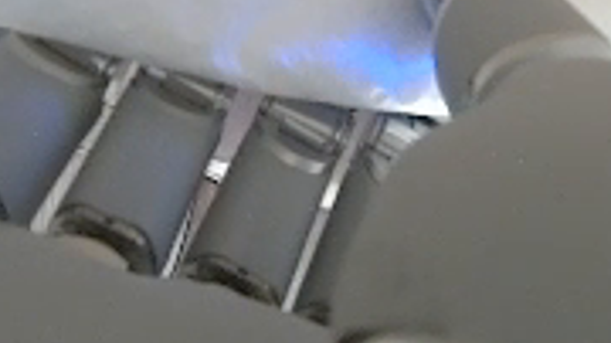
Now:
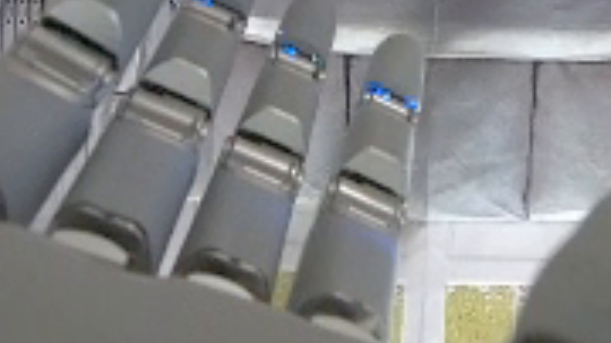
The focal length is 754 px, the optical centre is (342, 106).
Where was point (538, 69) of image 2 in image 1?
hidden
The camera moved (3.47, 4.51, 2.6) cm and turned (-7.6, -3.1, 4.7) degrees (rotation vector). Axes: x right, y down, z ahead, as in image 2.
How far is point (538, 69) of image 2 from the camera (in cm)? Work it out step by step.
Match in image 1: hidden, so can't triangulate
Depth by eye: about 76.8 cm
